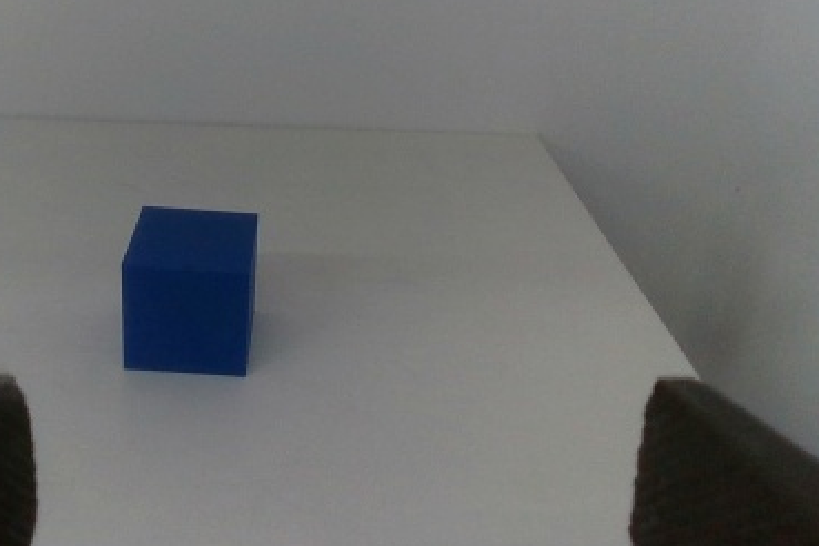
Operator: What lateral offset do the fingertips have to make up to be aligned with the blue cube @ (189, 291)? Report lengths in inches.
Robot: left by 2 inches
Operator: After a 4 inches push forward along its pointing axis, is the end effector still shy of the blue cube @ (189, 291)? Answer yes or no.
Robot: yes
